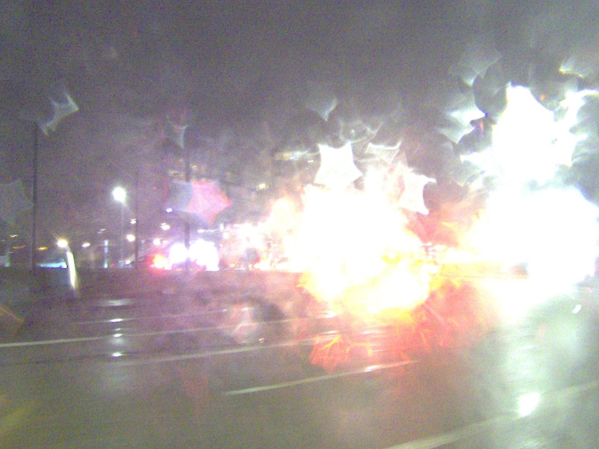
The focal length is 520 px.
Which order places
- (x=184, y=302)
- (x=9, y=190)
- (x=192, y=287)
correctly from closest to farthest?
(x=184, y=302), (x=192, y=287), (x=9, y=190)

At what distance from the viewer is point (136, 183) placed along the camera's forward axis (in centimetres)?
4751

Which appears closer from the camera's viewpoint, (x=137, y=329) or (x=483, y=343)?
(x=483, y=343)

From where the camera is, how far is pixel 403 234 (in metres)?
61.3

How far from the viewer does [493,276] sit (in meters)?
45.6

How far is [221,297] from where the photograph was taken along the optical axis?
15.0m

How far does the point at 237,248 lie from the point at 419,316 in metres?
43.5

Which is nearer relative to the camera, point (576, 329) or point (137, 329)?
point (137, 329)

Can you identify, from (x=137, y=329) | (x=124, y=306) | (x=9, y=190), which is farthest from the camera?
(x=9, y=190)

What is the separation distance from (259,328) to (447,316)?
15.1ft

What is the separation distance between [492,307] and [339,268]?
25.9 meters

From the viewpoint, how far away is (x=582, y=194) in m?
34.1

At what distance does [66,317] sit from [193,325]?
9.64 feet

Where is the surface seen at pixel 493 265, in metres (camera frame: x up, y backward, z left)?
(-3.46, -45.69, -16.95)

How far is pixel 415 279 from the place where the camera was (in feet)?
104

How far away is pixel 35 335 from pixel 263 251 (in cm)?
4508

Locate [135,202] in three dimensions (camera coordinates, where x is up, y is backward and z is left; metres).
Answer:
(1.95, -47.35, 15.02)

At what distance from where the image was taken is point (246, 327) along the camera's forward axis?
9550mm

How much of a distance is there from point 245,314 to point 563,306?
884cm

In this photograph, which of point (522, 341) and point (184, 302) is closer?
point (522, 341)

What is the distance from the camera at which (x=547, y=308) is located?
45.3 ft

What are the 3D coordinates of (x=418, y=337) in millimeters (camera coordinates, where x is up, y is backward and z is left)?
(-1857, -8823, -2011)

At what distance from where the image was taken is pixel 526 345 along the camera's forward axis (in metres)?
8.36
